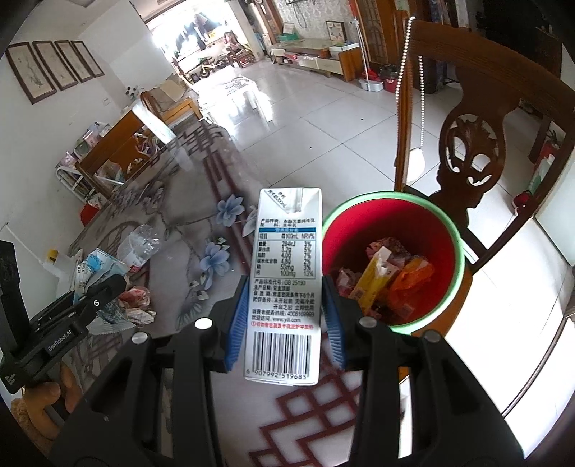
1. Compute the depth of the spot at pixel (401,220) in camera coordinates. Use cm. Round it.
~39 centimetres.
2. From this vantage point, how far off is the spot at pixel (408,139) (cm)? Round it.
~45 centimetres.
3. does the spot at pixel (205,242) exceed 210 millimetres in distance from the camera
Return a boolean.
True
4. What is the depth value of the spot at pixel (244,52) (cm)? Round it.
~368 centimetres.
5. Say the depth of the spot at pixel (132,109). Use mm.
~554 millimetres.
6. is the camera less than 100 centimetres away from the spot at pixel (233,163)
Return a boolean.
True
